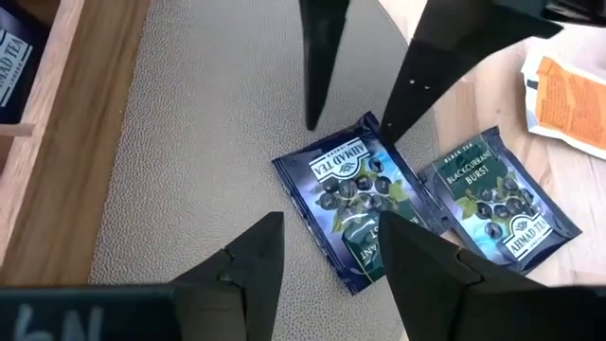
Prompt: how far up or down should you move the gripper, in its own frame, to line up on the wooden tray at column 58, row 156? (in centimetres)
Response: 2.2 centimetres up

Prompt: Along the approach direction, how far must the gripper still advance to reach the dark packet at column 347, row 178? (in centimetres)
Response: 5.3 centimetres

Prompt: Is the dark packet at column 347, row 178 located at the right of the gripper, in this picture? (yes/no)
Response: yes

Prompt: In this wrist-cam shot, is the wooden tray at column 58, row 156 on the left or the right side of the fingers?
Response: left

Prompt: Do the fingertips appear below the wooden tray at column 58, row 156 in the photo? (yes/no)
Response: yes

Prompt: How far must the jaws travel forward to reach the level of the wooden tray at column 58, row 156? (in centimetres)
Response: 1.2 centimetres

